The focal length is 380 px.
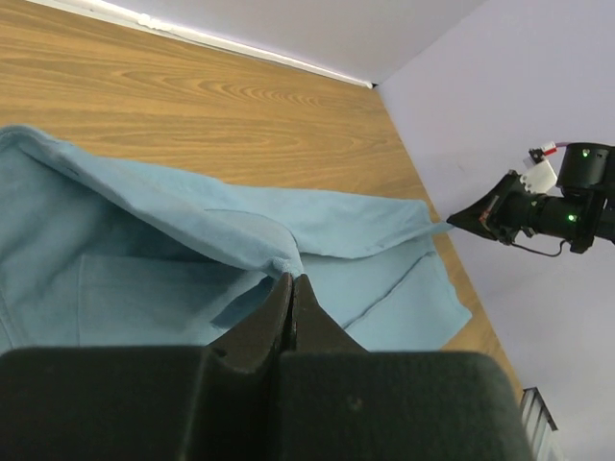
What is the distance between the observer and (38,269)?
257 millimetres

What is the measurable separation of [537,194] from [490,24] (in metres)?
0.383

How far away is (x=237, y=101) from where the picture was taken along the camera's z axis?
1.584 ft

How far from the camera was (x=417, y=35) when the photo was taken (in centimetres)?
72.6

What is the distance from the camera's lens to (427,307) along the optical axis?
0.609 meters

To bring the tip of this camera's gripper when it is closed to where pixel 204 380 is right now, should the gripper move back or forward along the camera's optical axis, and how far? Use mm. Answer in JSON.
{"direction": "back", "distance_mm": 111}

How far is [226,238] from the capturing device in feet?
0.916

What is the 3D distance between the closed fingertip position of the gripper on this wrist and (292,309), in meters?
0.043

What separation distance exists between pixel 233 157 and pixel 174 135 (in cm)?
7.3

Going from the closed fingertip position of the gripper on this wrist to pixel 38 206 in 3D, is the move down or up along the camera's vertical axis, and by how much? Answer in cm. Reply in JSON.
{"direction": "up", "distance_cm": 4.0}

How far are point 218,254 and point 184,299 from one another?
7.3cm

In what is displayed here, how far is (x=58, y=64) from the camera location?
32.9cm

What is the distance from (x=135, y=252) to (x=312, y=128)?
360 millimetres

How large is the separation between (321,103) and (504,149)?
37.7 centimetres

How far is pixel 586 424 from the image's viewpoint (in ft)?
2.399

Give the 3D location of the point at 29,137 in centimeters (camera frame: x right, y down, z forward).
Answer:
(-20.3, -7.1, 26.9)

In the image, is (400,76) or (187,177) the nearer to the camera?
(187,177)

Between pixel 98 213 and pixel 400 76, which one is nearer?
pixel 98 213

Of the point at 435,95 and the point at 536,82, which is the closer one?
the point at 536,82

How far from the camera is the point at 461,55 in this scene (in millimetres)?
752

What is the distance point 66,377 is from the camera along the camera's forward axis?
0.032 metres

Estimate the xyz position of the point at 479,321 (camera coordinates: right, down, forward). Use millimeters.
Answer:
(335, 170, 738)

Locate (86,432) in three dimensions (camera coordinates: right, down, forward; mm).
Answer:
(-17, 15, 29)

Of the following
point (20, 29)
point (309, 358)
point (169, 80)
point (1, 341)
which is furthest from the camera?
point (169, 80)

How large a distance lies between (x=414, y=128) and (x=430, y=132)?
1.57 inches

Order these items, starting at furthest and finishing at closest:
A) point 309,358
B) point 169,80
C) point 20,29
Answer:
point 169,80 → point 20,29 → point 309,358

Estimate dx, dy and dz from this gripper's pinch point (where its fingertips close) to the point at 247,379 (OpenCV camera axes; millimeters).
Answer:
(-1, -2, -105)
